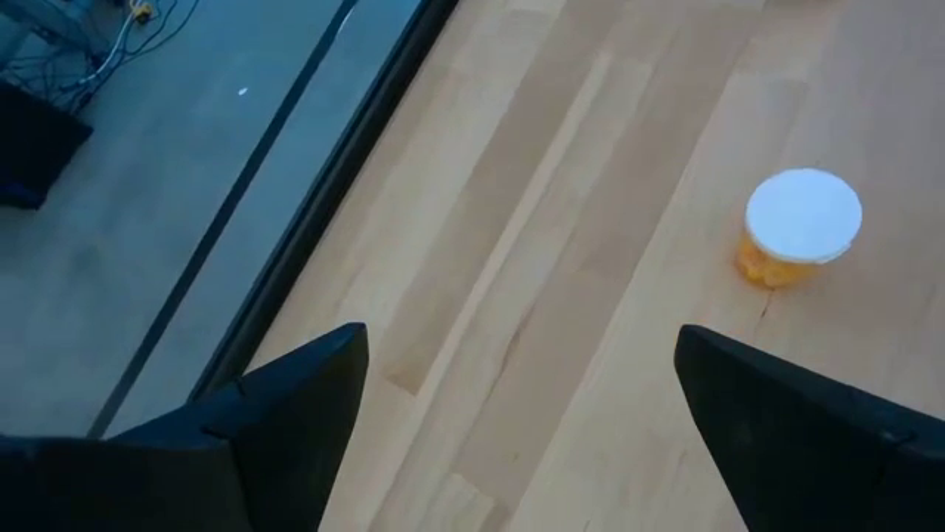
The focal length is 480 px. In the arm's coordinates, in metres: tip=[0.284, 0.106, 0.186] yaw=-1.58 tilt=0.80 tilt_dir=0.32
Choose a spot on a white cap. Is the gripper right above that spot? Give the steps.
White cap: at (805, 209)
Spot straight below the gripper: (600, 426)
Gap right in the picture ≈ 0.107 m
Gap up in the picture ≈ 0.085 m
Picture right, in the arm's axes = (cos(yaw), sin(yaw)) = (cos(-1.58), sin(-1.58)) = (-0.009, -1.000)
Picture up, in the arm's axes = (-sin(yaw), cos(yaw)) = (1.000, -0.009)
Move = gap right × picture right + gap up × picture up = 0.107 × (-0.009, -1.000) + 0.085 × (1.000, -0.009) = (0.084, -0.108) m
Goal = tip + move = (0.284, 0.106) + (0.084, -0.108) = (0.368, -0.002) m
Distance to move = √(0.084² + (-0.108)²) = 0.137 m
Lined up (within 0.02 m)? 0.137 ≥ 0.02, so no
